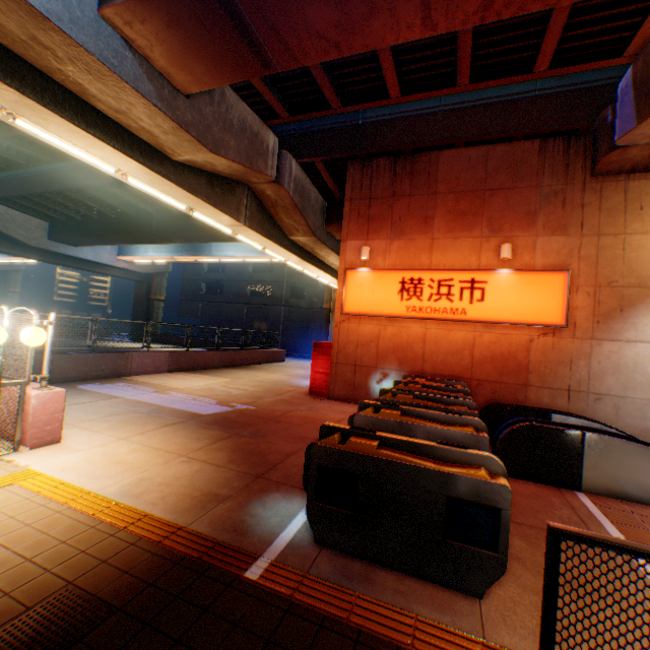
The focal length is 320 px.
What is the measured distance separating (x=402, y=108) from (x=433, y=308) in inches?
287

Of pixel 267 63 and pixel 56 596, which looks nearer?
pixel 56 596

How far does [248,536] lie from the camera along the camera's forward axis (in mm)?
3547

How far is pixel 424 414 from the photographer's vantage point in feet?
16.6

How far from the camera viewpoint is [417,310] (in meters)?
10.7

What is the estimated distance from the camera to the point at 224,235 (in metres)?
19.2

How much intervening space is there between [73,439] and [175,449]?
1873 millimetres

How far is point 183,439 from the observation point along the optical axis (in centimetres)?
636

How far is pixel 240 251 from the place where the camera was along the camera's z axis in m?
24.5

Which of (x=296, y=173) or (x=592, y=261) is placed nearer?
(x=592, y=261)

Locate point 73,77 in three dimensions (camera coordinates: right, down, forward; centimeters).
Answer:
(-487, -479, 630)

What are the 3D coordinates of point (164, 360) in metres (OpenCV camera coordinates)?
(-7.06, 1.54, 14.25)

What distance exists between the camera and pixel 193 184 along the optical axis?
32.6 ft

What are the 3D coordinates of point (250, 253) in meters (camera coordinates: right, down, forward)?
(-5.54, -5.32, 24.14)

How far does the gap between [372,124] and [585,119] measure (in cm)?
655

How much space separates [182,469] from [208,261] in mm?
24903

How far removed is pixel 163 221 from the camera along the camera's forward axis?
20.1 m

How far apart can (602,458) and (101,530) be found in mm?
7295

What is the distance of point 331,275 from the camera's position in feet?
70.9

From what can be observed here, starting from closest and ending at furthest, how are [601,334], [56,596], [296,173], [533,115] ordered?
[56,596] < [601,334] < [533,115] < [296,173]

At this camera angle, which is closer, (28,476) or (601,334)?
(28,476)

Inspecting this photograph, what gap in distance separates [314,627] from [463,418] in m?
3.32

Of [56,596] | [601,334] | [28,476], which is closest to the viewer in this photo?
[56,596]
